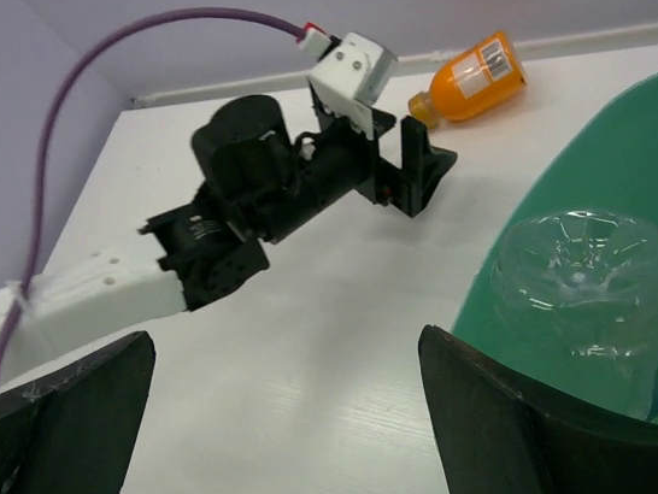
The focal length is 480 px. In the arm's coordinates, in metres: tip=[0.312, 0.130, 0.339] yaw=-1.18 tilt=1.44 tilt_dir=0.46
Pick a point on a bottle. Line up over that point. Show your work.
Bottle: pixel (483, 75)
Where the gripper would land: (470, 475)
Offset right in the image ≈ 0.095 m
Offset up in the image ≈ 0.356 m
Image right, in the arm's axes = (cos(yaw), sin(yaw)) = (cos(-1.18), sin(-1.18)) = (0.381, -0.925)
Image up, in the arm's axes = (-sin(yaw), cos(yaw)) = (0.925, 0.381)
Move = offset right × image right + offset up × image up = 0.095 × (0.381, -0.925) + 0.356 × (0.925, 0.381) = (0.365, 0.048) m
Goal = tip + move = (0.312, 0.130) + (0.365, 0.048) = (0.677, 0.178) m
Distance to move = √(0.365² + 0.048²) = 0.368 m
Lined up before the move (within 0.02 m)? 0.368 ≥ 0.02, so no
